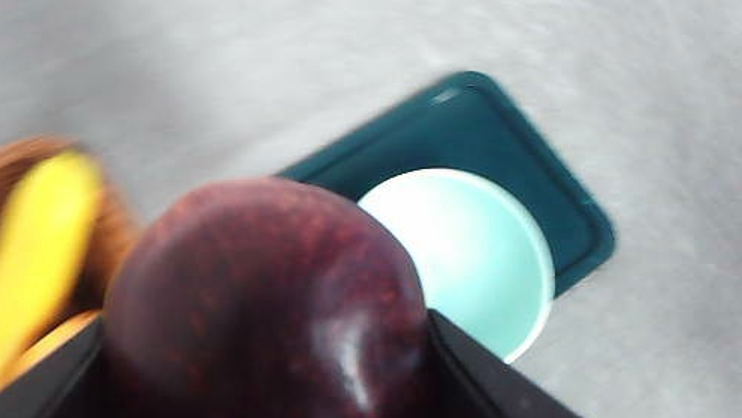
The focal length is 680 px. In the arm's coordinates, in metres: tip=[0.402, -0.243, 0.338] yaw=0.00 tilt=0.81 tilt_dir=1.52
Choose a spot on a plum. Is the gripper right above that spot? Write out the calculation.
Plum: pixel (269, 349)
Spot straight below the gripper: (276, 332)
Error right in the image ≈ -0.003 m
Error up in the image ≈ -0.009 m
Image right, in the arm's axes = (cos(yaw), sin(yaw)) = (cos(0.00), sin(0.00)) = (1.000, 0.000)
Image up, in the arm's axes = (-sin(yaw), cos(yaw)) = (0.000, 1.000)
Move = error right × image right + error up × image up = -0.003 × (1.000, 0.000) + (-0.009) × (0.000, 1.000) = (-0.003, -0.009) m
Goal = tip + move = (0.402, -0.243) + (-0.003, -0.009) = (0.399, -0.252) m
Distance to move = √((-0.003)² + (-0.009)²) = 0.009 m
Lined up (within 0.02 m)? 0.009 < 0.02, so yes
